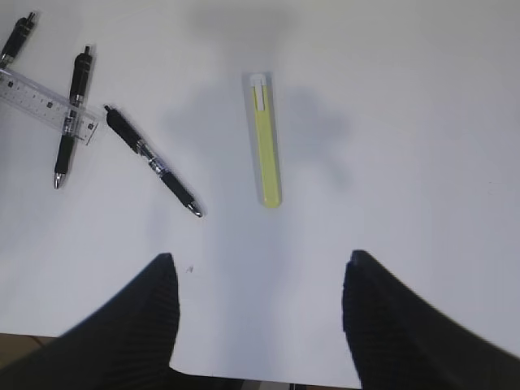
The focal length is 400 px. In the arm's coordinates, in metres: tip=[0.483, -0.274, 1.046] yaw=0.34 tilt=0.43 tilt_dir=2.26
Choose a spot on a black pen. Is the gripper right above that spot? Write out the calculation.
Black pen: at (116, 121)
Spot straight below the gripper: (294, 199)
Error right in the picture ≈ -0.175 m
Error up in the picture ≈ 0.078 m
Picture right, in the arm's axes = (cos(yaw), sin(yaw)) = (cos(0.34), sin(0.34)) = (0.943, 0.333)
Picture up, in the arm's axes = (-sin(yaw), cos(yaw)) = (-0.333, 0.943)
Move = error right · picture right + error up · picture up = -0.175 · (0.943, 0.333) + 0.078 · (-0.333, 0.943) = (-0.191, 0.015) m
Target = tip + move = (0.483, -0.274) + (-0.191, 0.015) = (0.292, -0.259) m
Length of the move = √((-0.191)² + 0.015²) = 0.192 m
Lined up (within 0.02 m)? 0.192 ≥ 0.02, so no
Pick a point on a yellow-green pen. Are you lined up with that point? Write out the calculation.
Yellow-green pen: at (258, 80)
Spot straight below the gripper: (294, 199)
Error right in the picture ≈ -0.034 m
Error up in the picture ≈ 0.114 m
Picture right, in the arm's axes = (cos(yaw), sin(yaw)) = (cos(0.34), sin(0.34)) = (0.943, 0.333)
Picture up, in the arm's axes = (-sin(yaw), cos(yaw)) = (-0.333, 0.943)
Move = error right · picture right + error up · picture up = -0.034 · (0.943, 0.333) + 0.114 · (-0.333, 0.943) = (-0.070, 0.096) m
Target = tip + move = (0.483, -0.274) + (-0.070, 0.096) = (0.413, -0.178) m
Length of the move = √((-0.070)² + 0.096²) = 0.119 m
Lined up (within 0.02 m)? 0.119 ≥ 0.02, so no
